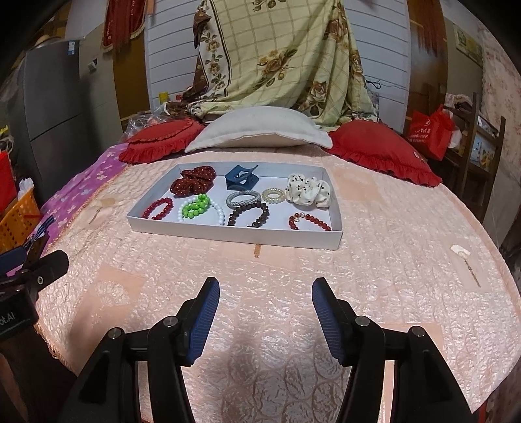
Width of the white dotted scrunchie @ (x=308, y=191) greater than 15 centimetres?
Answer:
no
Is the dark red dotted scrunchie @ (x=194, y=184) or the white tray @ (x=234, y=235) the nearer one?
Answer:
The white tray is closest.
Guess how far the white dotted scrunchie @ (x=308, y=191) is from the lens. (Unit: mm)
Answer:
I'd say 314 millimetres.
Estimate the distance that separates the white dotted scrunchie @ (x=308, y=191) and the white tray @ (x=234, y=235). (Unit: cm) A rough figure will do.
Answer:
About 14 centimetres, straight-line.
